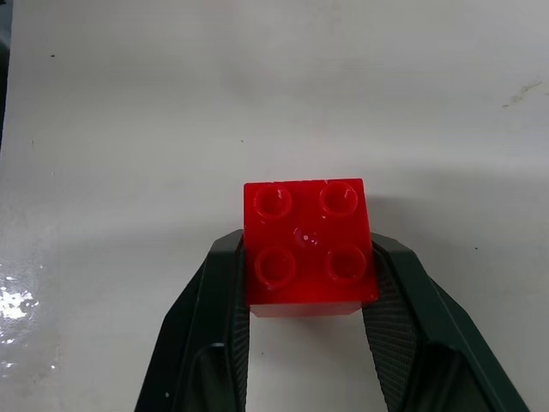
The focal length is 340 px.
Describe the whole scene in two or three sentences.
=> A black two-fingered gripper is holding a red toy building block with four round studs on top. Below it is a plain, pale surface with a few small marks and specks. A bright reflection shines on the surface at the left side.
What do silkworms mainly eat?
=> Mulberry leaves
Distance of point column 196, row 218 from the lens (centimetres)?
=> Roughly 11.7 cm.
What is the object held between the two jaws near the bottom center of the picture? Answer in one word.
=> Block
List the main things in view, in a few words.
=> Red toy block, black gripper fingers, pale surface
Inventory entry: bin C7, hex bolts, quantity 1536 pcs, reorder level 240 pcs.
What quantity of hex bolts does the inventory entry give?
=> The entry gives a quantity of 1536 pcs of hex bolts.
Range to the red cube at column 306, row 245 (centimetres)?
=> About 8.0 cm from the camera.
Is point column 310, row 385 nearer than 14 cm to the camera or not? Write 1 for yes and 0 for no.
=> 1
